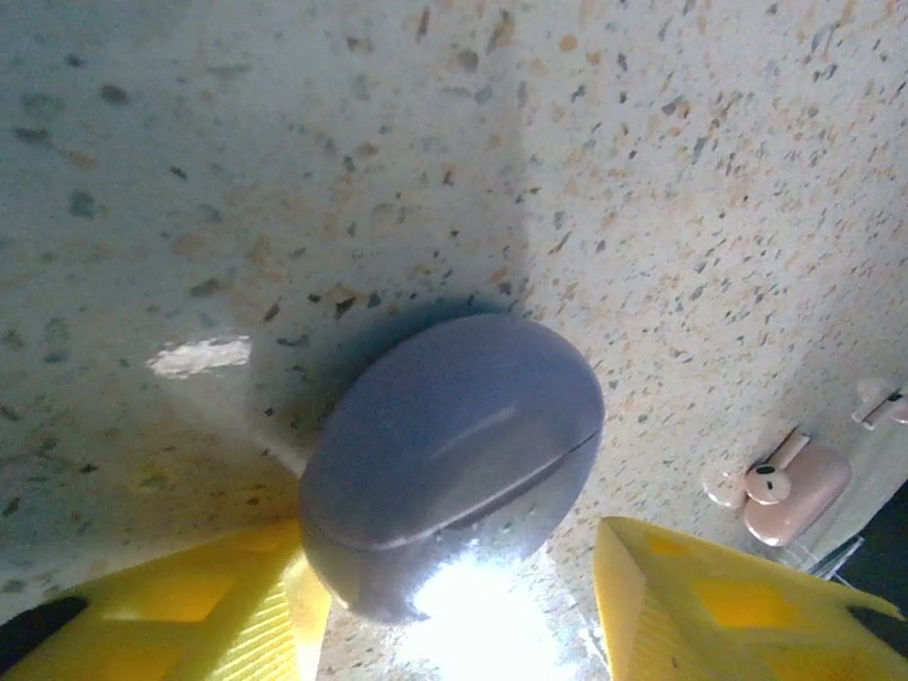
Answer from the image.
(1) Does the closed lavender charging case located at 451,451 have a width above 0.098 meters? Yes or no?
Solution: No
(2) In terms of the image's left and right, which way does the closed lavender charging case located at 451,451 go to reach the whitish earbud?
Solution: Right
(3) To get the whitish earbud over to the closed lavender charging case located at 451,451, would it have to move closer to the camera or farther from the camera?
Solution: Closer
